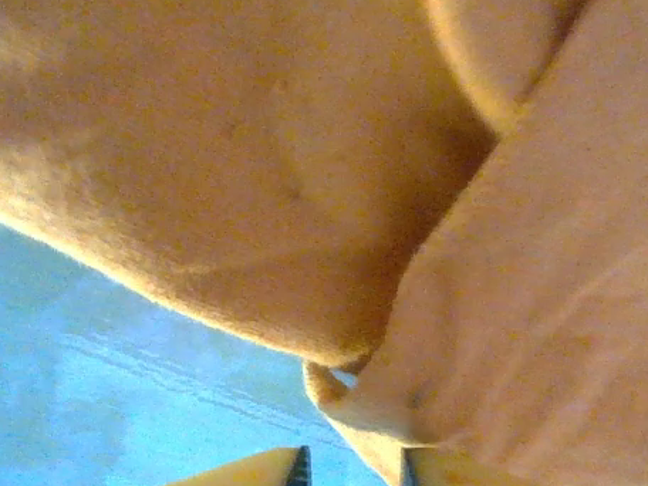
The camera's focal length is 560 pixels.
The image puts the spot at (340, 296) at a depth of 9cm.
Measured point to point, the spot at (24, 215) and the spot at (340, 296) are 4cm apart.
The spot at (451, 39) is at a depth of 7cm.
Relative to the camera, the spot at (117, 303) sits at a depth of 9cm.
